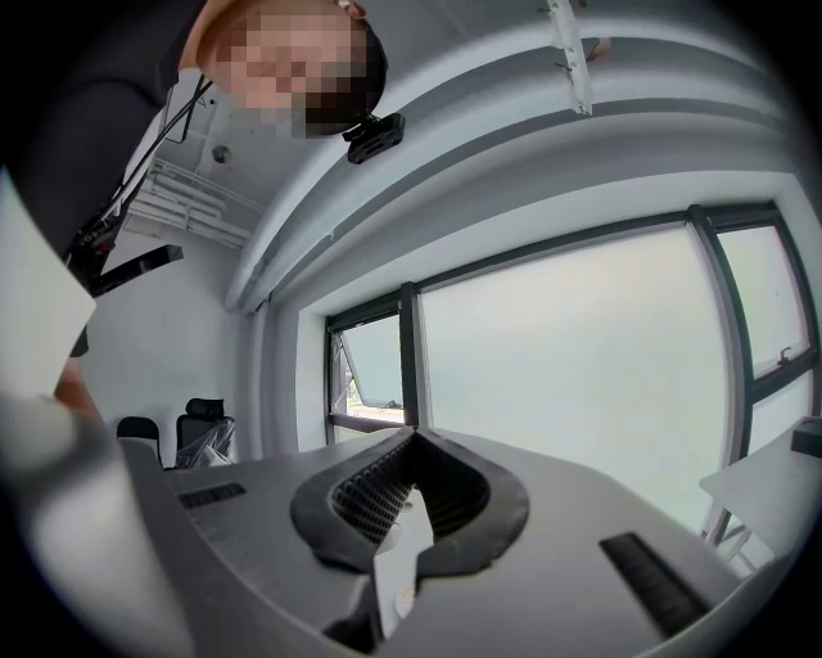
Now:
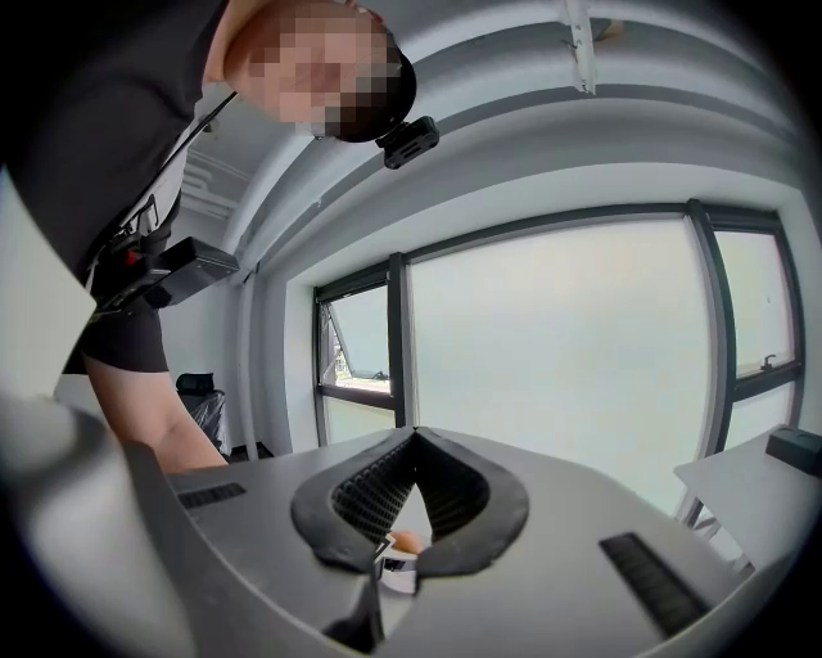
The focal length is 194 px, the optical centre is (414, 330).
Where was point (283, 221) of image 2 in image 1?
[296, 252]
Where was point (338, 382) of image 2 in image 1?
[349, 410]
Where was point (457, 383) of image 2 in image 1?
[474, 411]
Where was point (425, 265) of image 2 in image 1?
[436, 293]
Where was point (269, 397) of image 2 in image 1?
[279, 425]
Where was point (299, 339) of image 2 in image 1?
[311, 368]
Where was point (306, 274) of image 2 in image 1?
[318, 303]
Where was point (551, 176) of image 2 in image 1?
[557, 200]
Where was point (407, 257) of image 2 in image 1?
[418, 286]
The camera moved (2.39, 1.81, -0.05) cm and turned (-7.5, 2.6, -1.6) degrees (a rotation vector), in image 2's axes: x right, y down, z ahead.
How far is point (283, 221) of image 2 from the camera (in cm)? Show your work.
Same point in image 1: (296, 252)
Lens distortion: too large to triangulate
Estimated depth ≈ 89.3 cm
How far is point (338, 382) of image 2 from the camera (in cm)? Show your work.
Same point in image 1: (349, 410)
Lens distortion: small
Without the rotation = (349, 410) rotated by (7.5, -2.6, 1.6) degrees = (340, 381)
Parallax in x = 340 - 338 = 2 px, too small to triangulate
Estimated depth ≈ 162.1 cm
